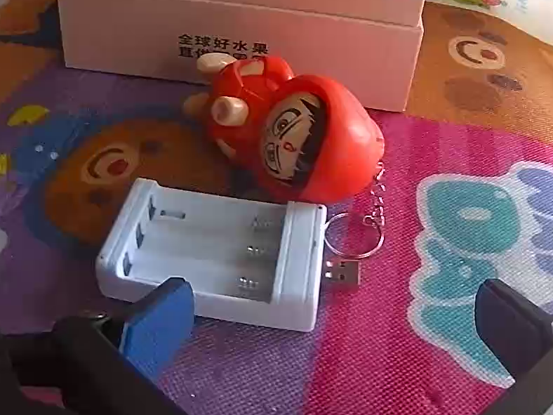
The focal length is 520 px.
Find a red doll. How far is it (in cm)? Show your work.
Pixel: (304, 135)
Endpoints: (259, 181), (303, 75)
Apparent size = sqrt((303 - 259)**2 + (181 - 75)**2) = 115 px
Real size ~ 4.6 cm
Distance = focal length * real size / apparent size = 520 * 4.6 / 115 = 20.8 cm
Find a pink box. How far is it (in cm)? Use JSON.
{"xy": [140, 15], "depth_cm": 26.2}
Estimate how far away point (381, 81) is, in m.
0.273
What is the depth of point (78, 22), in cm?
26.6
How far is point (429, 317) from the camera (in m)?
0.182
